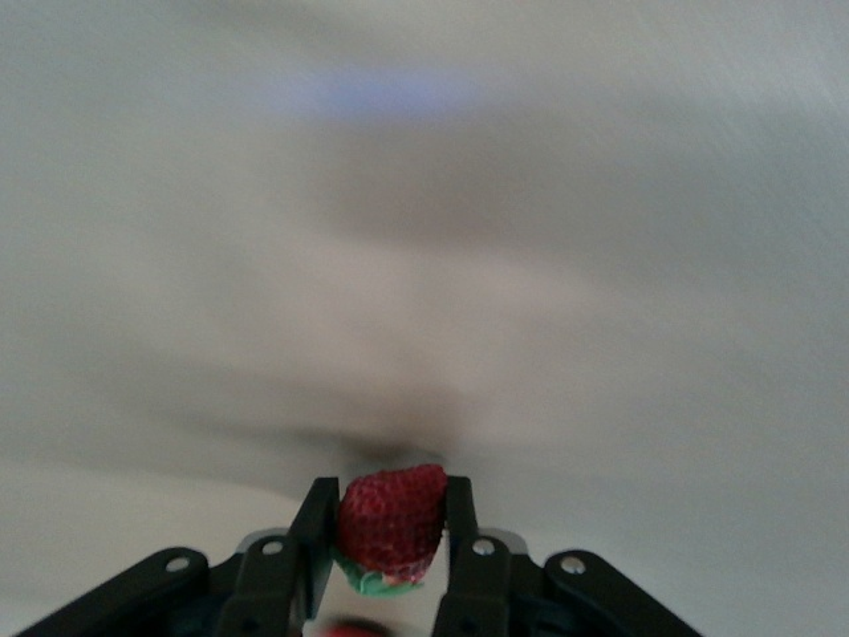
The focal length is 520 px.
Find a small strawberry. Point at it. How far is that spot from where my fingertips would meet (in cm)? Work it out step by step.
Where the fingertips would meet: pixel (394, 507), depth ≈ 16.4 cm
Small strawberry: pixel (390, 524), depth ≈ 13.8 cm
Forward = object depth − fingertip depth = 13.8 − 16.4 = -2.6 cm
Right of the fingertips ≈ 0.1 cm
Down from the fingertips ≈ -0.5 cm
Total distance = √(forward² + right² + down²) = √((-2.6)² + 0.1² + (-0.5)²) = 2.6 cm
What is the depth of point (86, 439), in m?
0.166
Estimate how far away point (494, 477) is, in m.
0.167
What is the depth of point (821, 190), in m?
0.124
